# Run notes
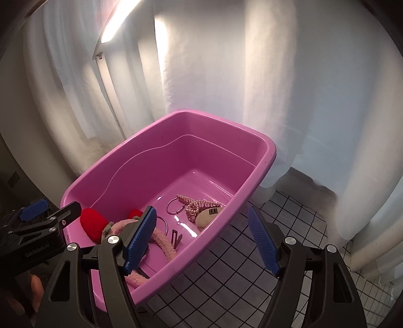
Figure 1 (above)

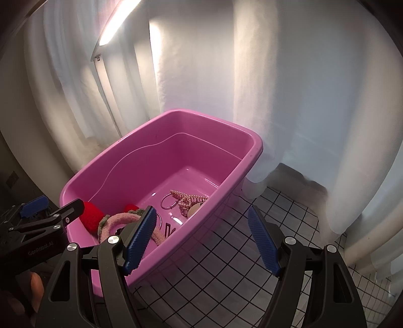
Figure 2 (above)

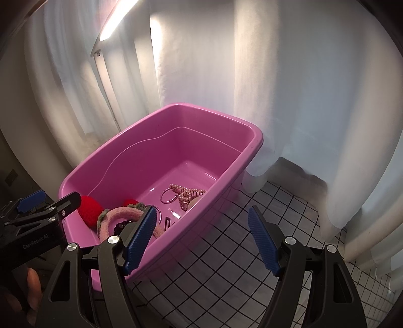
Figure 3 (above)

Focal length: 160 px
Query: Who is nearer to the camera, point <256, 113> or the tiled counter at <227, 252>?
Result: point <256, 113>
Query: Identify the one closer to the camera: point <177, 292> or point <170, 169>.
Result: point <177, 292>
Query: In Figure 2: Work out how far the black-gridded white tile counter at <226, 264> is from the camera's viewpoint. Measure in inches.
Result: 11.1 inches
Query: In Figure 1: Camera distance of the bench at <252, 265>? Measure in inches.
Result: 10.7 inches
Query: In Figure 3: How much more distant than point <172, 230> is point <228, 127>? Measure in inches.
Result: 5.7 inches
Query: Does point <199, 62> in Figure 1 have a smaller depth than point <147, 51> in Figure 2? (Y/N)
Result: Y
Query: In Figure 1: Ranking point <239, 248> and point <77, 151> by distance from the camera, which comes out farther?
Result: point <77, 151>
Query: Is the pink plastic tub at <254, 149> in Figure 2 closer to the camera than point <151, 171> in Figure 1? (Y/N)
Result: Y
